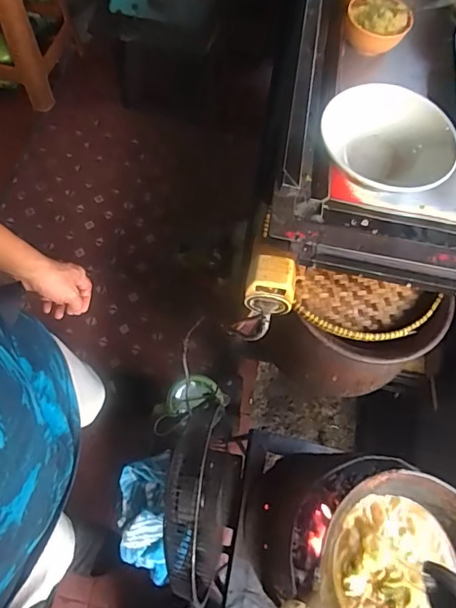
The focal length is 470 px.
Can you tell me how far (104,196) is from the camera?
147.9 centimetres

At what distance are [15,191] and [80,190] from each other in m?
0.21

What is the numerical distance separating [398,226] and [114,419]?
94.6 cm

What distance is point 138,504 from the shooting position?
0.87 meters

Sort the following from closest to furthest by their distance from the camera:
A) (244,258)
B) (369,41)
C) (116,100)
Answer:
(369,41), (244,258), (116,100)

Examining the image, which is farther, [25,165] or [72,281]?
[25,165]

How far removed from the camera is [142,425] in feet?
4.13

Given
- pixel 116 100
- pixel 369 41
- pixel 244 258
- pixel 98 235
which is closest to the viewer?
pixel 369 41

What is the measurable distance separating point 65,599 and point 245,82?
163.6cm

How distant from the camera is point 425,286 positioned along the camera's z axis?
695 millimetres

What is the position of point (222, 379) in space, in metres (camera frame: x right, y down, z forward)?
(-0.022, 0.198, 1.296)

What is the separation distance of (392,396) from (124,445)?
726mm

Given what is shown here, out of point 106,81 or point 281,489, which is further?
point 106,81

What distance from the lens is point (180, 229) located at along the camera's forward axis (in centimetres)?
144.4

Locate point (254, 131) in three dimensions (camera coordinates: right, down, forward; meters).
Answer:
(0.096, -0.656, 1.721)

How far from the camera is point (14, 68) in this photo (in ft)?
4.67

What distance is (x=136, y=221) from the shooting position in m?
1.46

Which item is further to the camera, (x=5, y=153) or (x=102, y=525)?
(x=5, y=153)

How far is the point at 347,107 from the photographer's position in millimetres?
568

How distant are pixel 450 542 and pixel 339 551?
0.514 feet

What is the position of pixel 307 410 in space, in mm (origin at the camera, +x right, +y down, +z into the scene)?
(214, 288, 1365)

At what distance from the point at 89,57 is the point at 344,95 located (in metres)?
1.44

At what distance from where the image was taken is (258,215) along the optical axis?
49.49 inches
